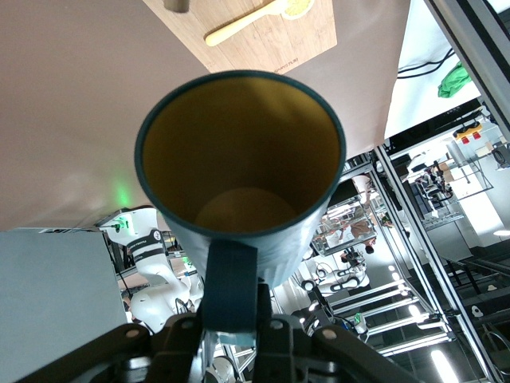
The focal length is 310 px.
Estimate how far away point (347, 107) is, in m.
0.980
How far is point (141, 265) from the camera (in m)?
1.095
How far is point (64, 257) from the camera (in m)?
1.667
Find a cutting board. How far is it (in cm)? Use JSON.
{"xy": [275, 44], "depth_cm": 55.2}
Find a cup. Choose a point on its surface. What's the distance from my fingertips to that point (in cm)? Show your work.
Where the fingertips would meet: at (238, 311), depth ~ 16.4 cm
Cup: at (240, 152), depth ~ 17.7 cm
Ahead = object depth - fingertip depth = 17.7 - 16.4 = 1.3 cm
Right of the fingertips ~ 0.0 cm
Down from the fingertips ~ -8.7 cm
Straight-line distance = sqrt(ahead**2 + right**2 + down**2) = sqrt(1.3**2 + 0.0**2 + (-8.7)**2) = 8.8 cm
